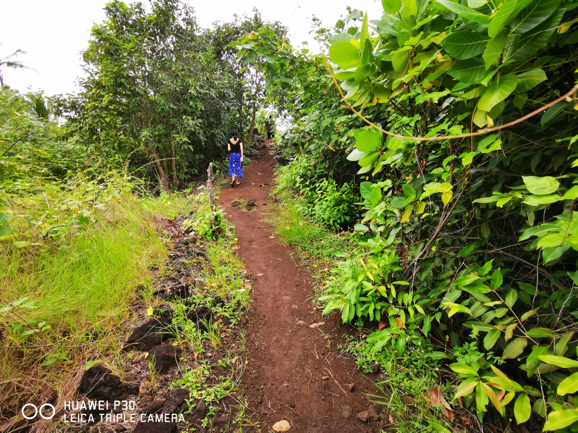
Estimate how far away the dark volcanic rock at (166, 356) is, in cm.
175.9
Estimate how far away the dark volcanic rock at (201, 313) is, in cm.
214.6
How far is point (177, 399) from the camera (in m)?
1.523
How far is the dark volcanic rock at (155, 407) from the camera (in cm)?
148.2
